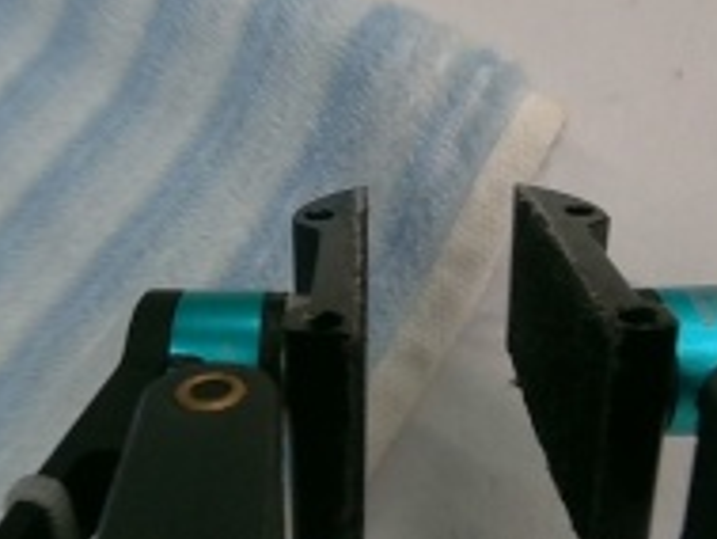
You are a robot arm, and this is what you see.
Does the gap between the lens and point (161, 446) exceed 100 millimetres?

No.

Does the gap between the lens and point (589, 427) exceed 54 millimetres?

Yes.

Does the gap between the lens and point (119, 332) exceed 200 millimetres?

No.

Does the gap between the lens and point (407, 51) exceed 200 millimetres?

No.

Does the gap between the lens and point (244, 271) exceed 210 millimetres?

No.

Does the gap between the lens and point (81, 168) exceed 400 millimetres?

No.

